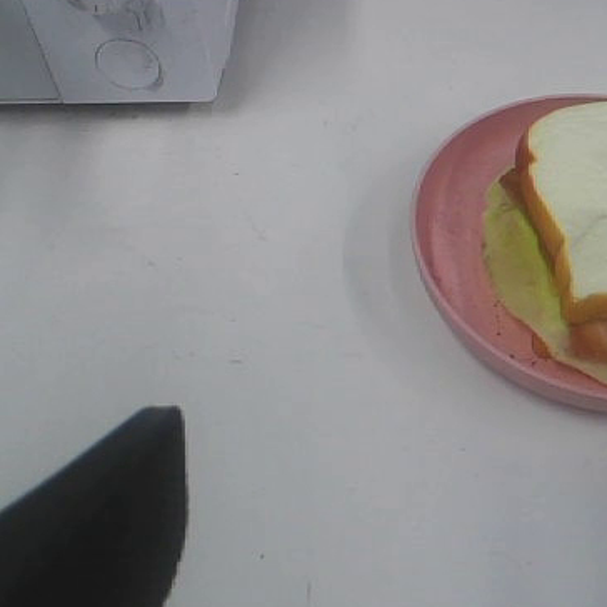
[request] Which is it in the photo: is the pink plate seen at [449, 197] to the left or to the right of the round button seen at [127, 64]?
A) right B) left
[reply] A
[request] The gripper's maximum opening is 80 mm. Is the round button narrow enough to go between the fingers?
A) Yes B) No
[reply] A
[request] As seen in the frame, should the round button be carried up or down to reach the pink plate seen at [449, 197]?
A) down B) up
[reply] A
